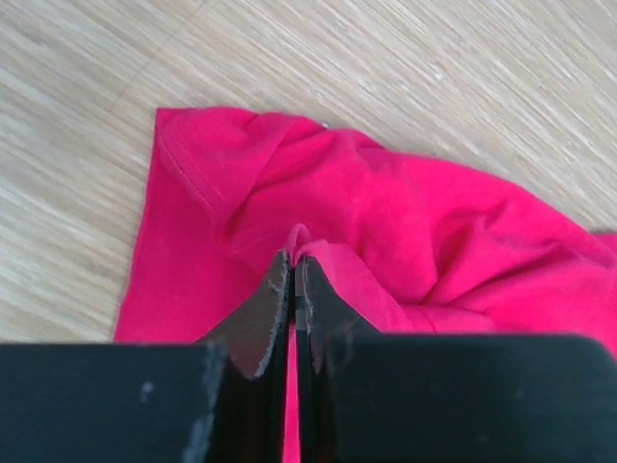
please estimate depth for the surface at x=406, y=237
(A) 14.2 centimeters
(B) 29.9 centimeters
(B) 29.9 centimeters
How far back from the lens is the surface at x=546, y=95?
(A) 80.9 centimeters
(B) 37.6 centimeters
(B) 37.6 centimeters
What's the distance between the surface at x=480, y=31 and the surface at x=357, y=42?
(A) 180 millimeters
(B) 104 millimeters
(B) 104 millimeters
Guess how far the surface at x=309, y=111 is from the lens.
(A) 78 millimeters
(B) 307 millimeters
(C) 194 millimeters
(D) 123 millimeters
(B) 307 millimeters
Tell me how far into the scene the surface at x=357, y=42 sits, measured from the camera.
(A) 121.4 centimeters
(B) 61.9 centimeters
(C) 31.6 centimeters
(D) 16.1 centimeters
(C) 31.6 centimeters
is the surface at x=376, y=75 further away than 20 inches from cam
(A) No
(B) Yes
(A) No
